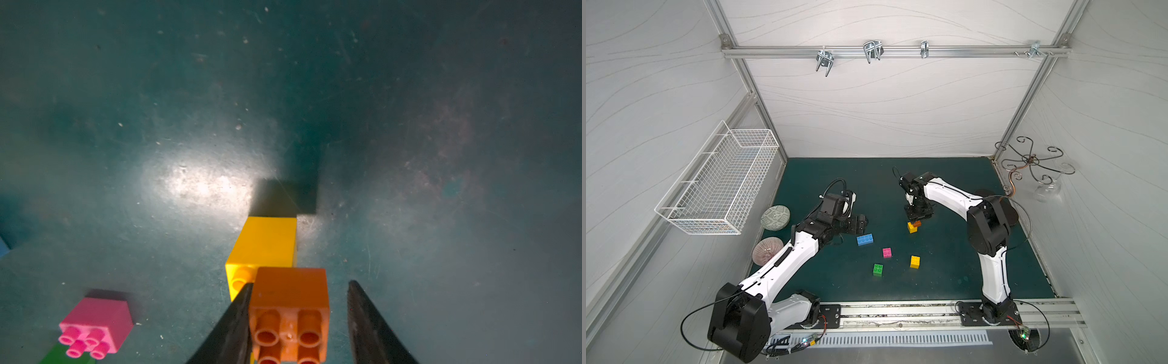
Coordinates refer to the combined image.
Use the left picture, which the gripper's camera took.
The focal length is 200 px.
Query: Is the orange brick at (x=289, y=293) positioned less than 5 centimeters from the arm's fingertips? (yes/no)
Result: yes
